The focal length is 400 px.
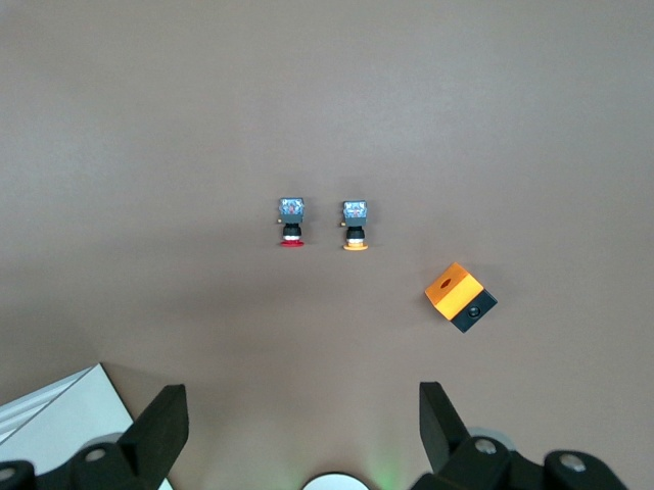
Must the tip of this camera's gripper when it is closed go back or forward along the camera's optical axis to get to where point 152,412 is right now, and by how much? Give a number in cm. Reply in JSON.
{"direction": "back", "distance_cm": 3.7}

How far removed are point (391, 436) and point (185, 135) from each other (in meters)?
0.635

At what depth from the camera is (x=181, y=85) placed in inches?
23.69

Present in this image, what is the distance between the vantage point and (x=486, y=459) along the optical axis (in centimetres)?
9.9

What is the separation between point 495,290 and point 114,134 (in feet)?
2.185

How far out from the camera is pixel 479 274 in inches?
25.68

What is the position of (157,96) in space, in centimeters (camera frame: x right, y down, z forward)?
(-26.5, -23.2, 60.7)

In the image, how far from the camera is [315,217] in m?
0.640

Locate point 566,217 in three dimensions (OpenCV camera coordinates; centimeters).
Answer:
(37.9, -4.6, 62.8)

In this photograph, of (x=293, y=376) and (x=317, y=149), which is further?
(x=293, y=376)

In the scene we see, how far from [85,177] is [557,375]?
86.6cm

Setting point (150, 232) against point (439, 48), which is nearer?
point (439, 48)

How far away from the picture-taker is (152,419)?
123mm

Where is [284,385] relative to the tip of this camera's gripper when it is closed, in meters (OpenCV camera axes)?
(-0.070, 0.189, 0.542)

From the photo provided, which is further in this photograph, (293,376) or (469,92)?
(293,376)

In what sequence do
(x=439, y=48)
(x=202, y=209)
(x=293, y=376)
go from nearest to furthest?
(x=439, y=48), (x=202, y=209), (x=293, y=376)

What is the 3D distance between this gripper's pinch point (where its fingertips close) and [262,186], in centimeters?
50.3

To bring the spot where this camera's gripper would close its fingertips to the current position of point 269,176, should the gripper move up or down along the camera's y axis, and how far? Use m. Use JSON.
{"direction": "up", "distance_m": 0.172}

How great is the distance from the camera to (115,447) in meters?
0.105

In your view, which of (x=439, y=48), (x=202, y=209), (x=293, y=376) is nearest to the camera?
(x=439, y=48)

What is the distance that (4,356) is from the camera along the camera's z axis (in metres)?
0.707

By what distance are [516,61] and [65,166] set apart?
0.721 metres

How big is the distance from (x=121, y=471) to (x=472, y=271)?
0.625m

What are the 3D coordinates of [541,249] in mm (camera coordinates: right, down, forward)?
(345, 5, 640)

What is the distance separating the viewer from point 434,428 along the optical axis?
0.127m

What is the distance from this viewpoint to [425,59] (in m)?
0.584

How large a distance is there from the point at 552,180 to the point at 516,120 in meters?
0.110
